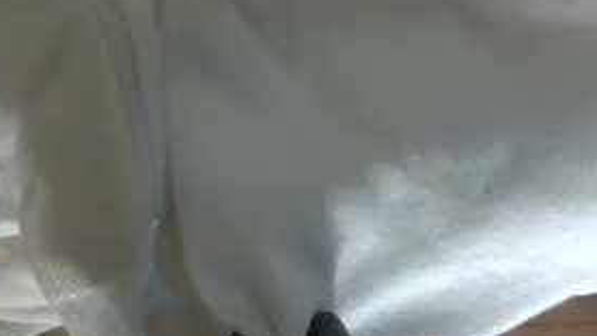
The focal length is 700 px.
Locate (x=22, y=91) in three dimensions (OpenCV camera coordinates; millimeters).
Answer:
(-54, -15, 137)

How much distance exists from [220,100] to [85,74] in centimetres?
2.8

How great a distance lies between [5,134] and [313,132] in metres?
0.065

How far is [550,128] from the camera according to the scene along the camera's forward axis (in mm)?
181

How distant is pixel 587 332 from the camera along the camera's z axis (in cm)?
29.5

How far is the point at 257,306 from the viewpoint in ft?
0.329

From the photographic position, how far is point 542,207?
183 millimetres

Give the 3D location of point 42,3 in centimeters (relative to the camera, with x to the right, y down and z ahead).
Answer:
(-5.0, -3.2, 13.4)

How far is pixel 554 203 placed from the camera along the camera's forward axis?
0.605ft

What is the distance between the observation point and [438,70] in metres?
0.167

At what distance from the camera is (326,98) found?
0.159 m

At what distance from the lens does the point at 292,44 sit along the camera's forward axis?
0.506 feet

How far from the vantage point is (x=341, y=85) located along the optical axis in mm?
160

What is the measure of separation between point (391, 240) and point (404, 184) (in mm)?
14

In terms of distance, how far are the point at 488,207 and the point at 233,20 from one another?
7.9 centimetres

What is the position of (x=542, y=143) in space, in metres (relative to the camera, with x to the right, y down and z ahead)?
(0.062, -0.007, 0.180)
